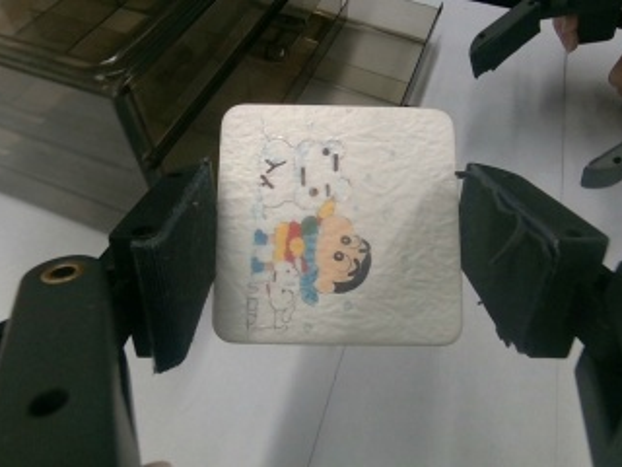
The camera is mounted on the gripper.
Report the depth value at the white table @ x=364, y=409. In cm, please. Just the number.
17
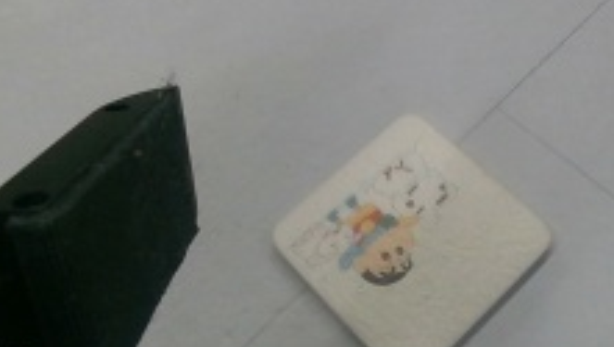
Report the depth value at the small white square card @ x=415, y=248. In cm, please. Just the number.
16
